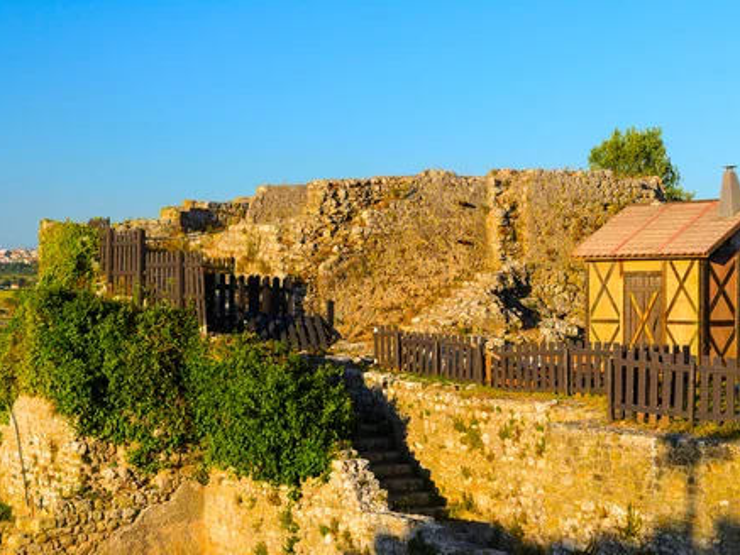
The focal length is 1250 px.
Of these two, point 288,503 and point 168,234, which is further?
point 168,234

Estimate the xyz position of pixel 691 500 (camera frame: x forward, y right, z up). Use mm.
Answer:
(13823, 3603, -2495)

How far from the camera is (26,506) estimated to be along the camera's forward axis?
20958 mm

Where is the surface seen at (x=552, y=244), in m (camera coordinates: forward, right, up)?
(29.67, 4.38, 0.79)

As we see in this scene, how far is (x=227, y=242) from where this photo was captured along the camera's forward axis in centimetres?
2839

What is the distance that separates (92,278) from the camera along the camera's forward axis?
23485 mm

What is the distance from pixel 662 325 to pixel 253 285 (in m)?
7.84

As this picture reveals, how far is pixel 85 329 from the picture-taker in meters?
20.5

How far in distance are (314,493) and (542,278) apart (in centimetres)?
1323

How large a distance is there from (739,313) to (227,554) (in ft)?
35.1

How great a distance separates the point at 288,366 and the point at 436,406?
7.35 ft

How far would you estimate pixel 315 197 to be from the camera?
1088 inches

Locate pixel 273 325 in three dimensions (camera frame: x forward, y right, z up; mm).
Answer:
(22419, -1728, -865)

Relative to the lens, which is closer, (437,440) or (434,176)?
(437,440)

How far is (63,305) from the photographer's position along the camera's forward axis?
20.7m

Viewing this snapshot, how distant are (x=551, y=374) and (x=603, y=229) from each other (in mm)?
8743

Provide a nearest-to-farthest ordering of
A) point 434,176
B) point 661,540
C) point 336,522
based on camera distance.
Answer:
point 661,540 → point 336,522 → point 434,176

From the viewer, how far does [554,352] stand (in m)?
17.6

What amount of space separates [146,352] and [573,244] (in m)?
13.1

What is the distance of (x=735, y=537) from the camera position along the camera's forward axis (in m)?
13.4

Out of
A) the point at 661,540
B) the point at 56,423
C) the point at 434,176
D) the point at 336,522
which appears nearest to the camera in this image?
the point at 661,540

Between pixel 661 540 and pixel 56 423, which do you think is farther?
pixel 56 423

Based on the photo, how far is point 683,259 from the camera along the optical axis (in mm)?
23028
